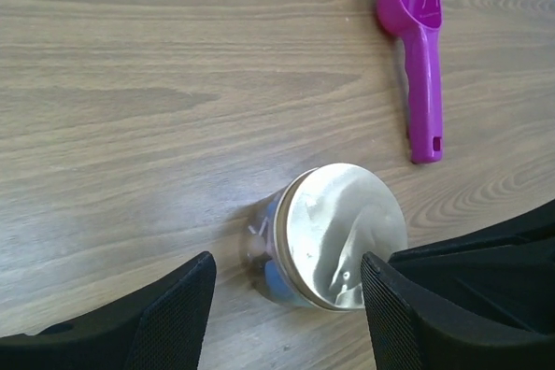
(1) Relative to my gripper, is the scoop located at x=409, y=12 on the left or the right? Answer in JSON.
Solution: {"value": "right"}
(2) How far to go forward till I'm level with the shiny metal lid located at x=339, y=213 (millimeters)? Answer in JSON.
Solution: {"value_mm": 47}
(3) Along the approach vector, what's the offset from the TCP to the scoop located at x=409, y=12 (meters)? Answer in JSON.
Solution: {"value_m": 0.26}
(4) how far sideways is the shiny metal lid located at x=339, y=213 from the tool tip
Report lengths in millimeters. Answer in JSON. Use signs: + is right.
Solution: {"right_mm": 27}
